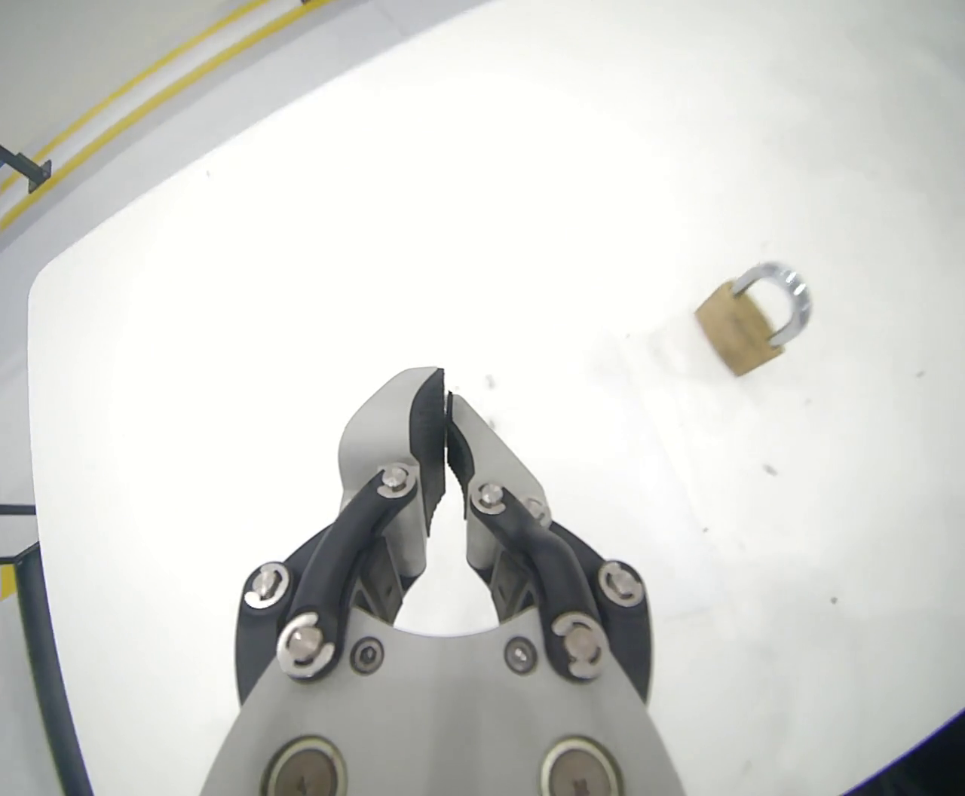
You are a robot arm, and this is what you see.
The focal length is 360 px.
[request] I need the width of the small metal padlock.
[A] 4.1 cm
[B] 9.1 cm
[C] 19.9 cm
[reply] A
[request] Tell me how far into the scene the small metal padlock sits, measured from the camera.
[A] 9.1 cm
[B] 18.3 cm
[reply] B
